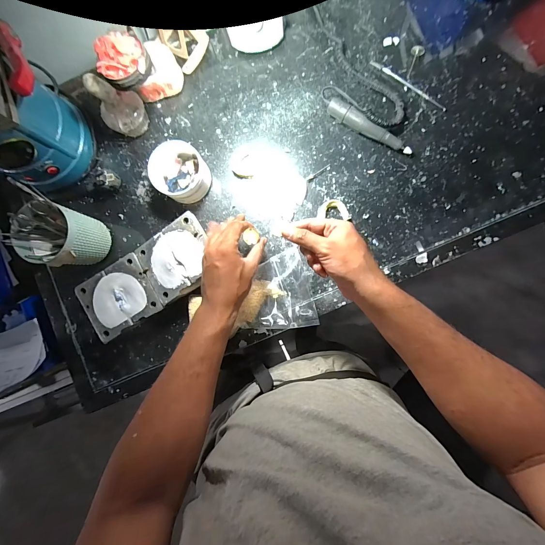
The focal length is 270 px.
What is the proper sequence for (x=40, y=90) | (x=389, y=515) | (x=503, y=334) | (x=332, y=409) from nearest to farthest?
(x=389, y=515) → (x=332, y=409) → (x=40, y=90) → (x=503, y=334)

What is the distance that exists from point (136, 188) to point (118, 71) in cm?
18.8

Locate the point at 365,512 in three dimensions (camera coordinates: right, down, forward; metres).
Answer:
(0.058, 0.150, 0.168)

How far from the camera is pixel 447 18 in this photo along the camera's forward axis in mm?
486

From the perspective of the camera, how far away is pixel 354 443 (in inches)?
9.28

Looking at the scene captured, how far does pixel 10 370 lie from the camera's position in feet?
1.706

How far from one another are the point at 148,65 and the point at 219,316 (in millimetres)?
380

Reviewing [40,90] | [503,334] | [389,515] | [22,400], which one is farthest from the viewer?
[503,334]

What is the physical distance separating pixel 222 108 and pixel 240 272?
0.348m

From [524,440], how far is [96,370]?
24.91 inches

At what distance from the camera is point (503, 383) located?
267 millimetres

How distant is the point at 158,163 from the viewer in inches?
18.62

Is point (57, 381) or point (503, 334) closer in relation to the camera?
point (57, 381)

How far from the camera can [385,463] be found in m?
0.218

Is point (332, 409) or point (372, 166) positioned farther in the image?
point (372, 166)

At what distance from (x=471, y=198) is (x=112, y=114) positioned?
25.49 inches

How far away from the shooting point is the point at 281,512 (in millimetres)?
187

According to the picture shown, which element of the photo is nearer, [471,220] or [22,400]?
[471,220]

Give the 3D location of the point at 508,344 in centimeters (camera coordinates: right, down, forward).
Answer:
(101.1, 30.9, 115.3)

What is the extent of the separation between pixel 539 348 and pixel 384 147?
4.071ft

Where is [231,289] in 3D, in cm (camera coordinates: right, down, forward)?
(-5.7, 2.3, 37.0)

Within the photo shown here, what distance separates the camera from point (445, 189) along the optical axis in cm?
48.0

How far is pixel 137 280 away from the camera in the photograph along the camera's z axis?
0.472 metres
